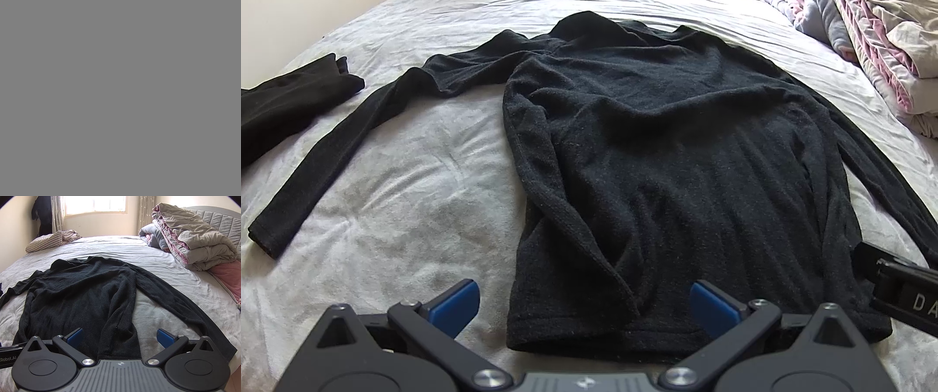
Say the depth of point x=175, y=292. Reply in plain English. Point x=175, y=292 sits about 325 mm away.
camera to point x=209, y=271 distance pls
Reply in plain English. Looks like 535 mm.
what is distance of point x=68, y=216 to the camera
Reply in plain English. 1628 mm from the camera.
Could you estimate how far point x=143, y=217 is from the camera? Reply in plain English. About 1792 mm from the camera.
